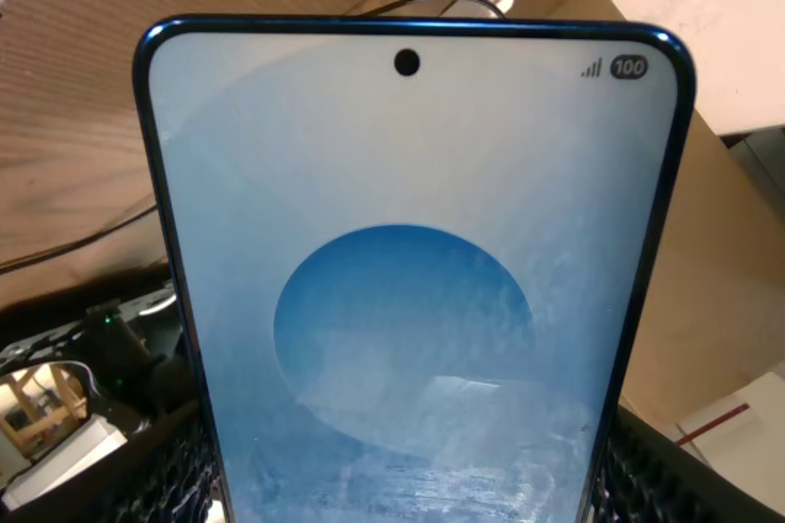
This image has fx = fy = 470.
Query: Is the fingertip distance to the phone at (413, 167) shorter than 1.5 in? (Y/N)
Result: N
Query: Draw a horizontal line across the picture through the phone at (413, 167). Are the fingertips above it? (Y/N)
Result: N
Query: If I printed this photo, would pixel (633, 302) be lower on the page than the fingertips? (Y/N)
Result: N
